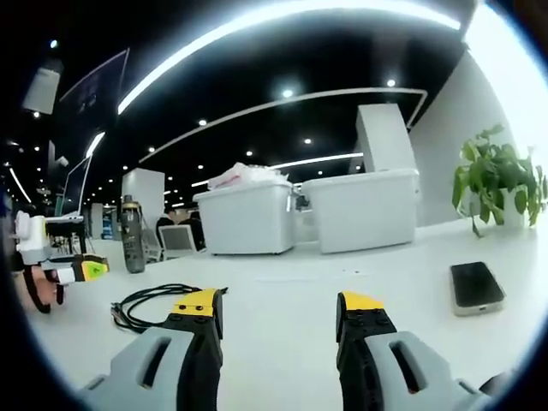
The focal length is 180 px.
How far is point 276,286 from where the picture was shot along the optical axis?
1.067ft

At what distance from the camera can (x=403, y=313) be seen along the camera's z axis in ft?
0.482

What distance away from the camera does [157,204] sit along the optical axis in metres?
4.149

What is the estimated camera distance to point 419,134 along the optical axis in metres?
2.869

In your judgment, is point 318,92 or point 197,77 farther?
point 318,92

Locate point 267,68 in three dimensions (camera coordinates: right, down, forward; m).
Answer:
(-0.220, -1.901, 1.957)

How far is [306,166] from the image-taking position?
512.6 centimetres

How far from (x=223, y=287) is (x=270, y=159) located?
483.7 centimetres

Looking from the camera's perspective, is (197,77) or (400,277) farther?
(197,77)

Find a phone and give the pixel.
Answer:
[475,287]

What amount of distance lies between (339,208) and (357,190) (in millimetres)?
78

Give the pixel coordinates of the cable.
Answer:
[150,304]

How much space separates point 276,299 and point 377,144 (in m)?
2.786

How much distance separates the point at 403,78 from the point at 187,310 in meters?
3.350

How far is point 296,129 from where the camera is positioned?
11.952ft

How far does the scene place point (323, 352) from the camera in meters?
0.122

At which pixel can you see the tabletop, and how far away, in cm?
(282, 325), 18.1 cm

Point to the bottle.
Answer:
[131,233]

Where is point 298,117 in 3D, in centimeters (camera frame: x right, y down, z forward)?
(29.0, -172.1, 322.7)

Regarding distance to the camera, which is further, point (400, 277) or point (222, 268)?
point (222, 268)

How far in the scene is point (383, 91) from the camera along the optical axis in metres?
2.080
